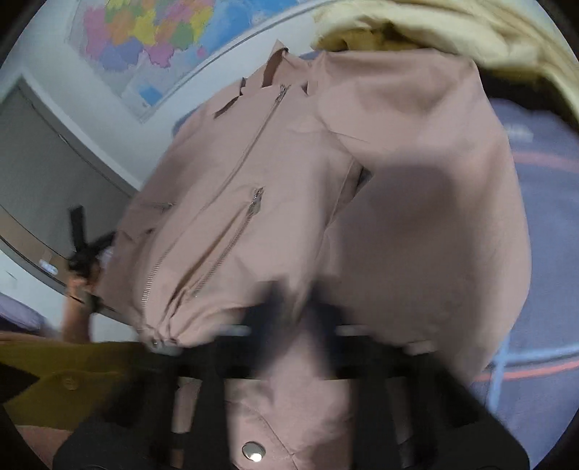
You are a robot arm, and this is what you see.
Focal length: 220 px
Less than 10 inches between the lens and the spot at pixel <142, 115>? no
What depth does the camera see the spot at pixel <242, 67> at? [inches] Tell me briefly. Approximately 15.8 inches.
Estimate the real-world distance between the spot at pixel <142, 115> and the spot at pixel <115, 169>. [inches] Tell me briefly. Around 31.7 inches.
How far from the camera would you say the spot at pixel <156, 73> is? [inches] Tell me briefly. It's roughly 17.3 inches from the lens.
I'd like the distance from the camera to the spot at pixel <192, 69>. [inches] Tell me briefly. Looks like 16.5 inches.
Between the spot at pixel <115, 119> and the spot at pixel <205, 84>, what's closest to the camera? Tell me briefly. That's the spot at pixel <205, 84>.
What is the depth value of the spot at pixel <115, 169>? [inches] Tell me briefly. Close to 44.7 inches.
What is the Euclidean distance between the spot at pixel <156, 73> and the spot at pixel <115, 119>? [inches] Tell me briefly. ~18.7 inches
